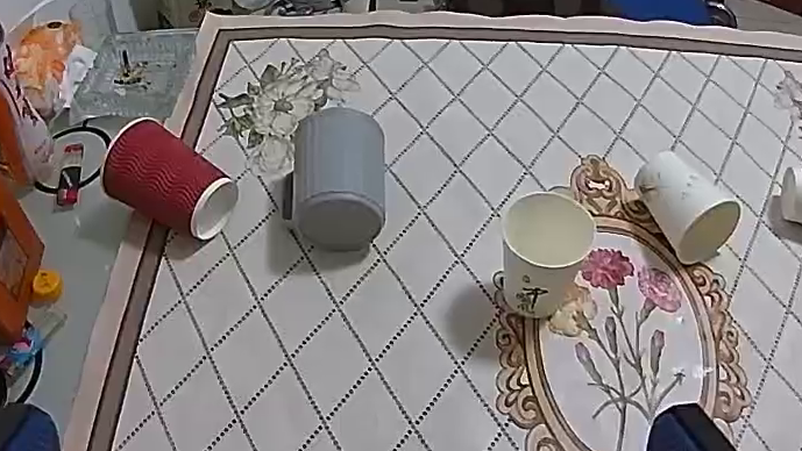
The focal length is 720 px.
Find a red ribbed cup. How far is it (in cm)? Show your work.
Position in the image: (167, 179)
Opposite edges: (111, 144), (226, 220)
Span in pixels = √((226 − 111)² + (220 − 144)²) = 138 px
Actual span ≈ 12.7 cm
Depth = focal length × actual span ÷ span in pixels = 720 × 12.7 ÷ 138 = 66.3 cm
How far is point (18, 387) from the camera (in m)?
0.558
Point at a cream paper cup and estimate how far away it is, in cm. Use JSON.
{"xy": [545, 255], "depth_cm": 51.0}
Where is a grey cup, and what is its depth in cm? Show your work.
Position in the image: (339, 179)
Opposite edges: (334, 106), (334, 252)
Span in pixels = 252 − 106 = 146 px
Actual span ≈ 12.8 cm
Depth = focal length × actual span ÷ span in pixels = 720 × 12.8 ÷ 146 = 63.1 cm
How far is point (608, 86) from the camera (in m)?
0.750
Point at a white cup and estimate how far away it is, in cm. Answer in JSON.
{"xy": [688, 205], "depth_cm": 55.9}
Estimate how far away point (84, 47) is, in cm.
81.7
